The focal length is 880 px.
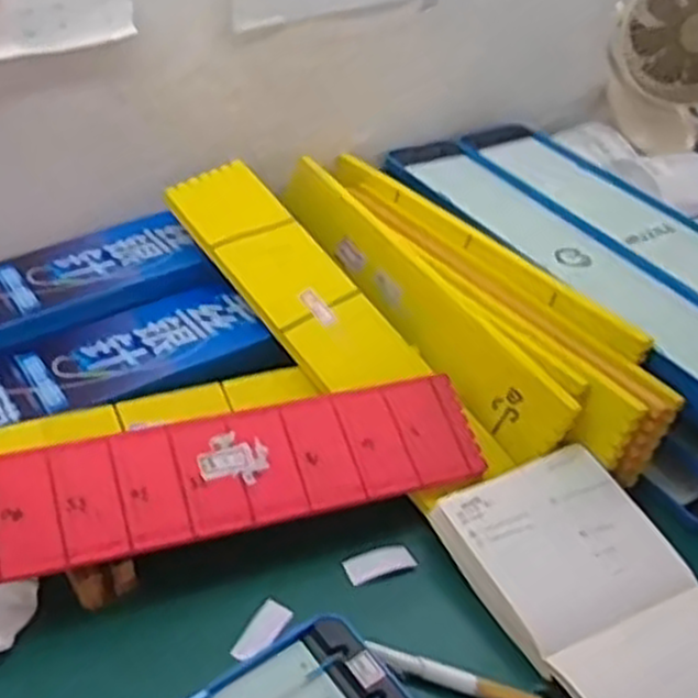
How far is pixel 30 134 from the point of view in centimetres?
68.0

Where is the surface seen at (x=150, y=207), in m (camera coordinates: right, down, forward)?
(-0.173, -0.123, 0.747)

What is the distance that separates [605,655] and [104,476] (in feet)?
1.066

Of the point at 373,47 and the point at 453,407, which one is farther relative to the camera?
the point at 373,47

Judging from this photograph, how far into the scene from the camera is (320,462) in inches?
23.97

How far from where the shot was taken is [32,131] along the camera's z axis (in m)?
0.679

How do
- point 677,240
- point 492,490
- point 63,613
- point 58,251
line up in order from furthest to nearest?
point 677,240 > point 58,251 > point 492,490 > point 63,613

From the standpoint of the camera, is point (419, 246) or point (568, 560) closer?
point (568, 560)

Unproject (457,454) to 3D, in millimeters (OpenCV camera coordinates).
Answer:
(75, 75, 643)

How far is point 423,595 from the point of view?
0.596 metres

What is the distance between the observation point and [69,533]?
1.744 feet

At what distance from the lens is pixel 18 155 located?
26.82 inches

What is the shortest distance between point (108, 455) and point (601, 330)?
14.77 inches

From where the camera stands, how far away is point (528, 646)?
1.839 feet

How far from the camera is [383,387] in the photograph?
0.656m

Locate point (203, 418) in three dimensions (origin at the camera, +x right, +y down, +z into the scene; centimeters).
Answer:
(-10.1, 4.8, 60.3)

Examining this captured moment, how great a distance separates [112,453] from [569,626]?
1.006ft

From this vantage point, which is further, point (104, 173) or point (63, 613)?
point (104, 173)

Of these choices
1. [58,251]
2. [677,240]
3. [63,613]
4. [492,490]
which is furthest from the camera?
[677,240]

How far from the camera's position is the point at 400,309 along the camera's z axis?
73.9 centimetres

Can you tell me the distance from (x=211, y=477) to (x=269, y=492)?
0.040m

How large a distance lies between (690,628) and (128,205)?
0.522 meters

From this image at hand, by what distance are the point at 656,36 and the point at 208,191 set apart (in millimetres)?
544
